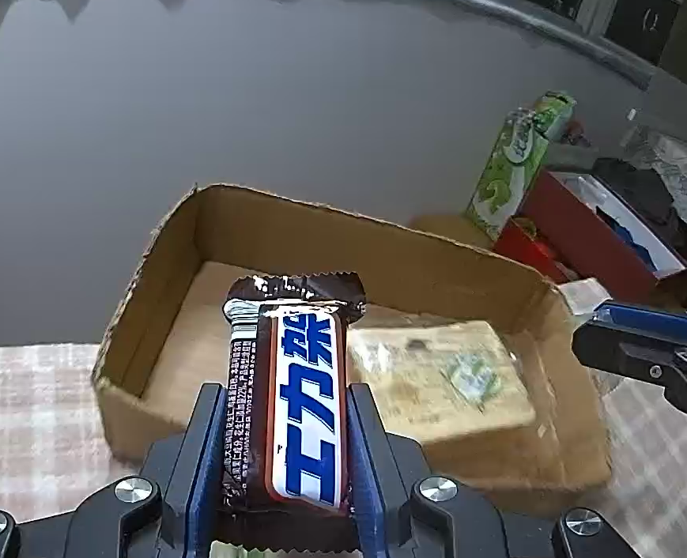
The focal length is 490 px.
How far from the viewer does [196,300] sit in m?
0.299

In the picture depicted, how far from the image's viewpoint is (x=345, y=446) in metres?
0.104

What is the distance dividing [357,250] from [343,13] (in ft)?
1.442

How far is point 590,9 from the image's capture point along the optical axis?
1.677m

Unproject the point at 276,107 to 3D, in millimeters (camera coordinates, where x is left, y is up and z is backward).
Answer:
(91, 243, -653)

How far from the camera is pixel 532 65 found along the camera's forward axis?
802 millimetres

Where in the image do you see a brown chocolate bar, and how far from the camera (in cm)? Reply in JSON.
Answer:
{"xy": [296, 396], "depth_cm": 11.1}

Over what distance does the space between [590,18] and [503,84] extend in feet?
4.658

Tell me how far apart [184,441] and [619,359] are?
6.10 inches

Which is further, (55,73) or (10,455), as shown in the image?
(55,73)

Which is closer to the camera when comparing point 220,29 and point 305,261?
point 305,261

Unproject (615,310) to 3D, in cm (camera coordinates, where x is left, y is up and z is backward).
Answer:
(-11.9, -1.4, -18.8)

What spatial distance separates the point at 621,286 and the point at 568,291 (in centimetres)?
36.7

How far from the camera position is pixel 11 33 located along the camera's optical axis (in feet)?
1.369

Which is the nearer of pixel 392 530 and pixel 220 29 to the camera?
pixel 392 530

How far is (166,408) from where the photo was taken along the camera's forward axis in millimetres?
238

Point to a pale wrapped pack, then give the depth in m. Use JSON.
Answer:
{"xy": [442, 388], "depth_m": 0.256}

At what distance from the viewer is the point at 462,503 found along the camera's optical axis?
78mm

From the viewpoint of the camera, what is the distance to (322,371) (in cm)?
11.8

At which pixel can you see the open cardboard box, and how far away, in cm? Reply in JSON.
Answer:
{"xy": [169, 380], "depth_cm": 25.2}
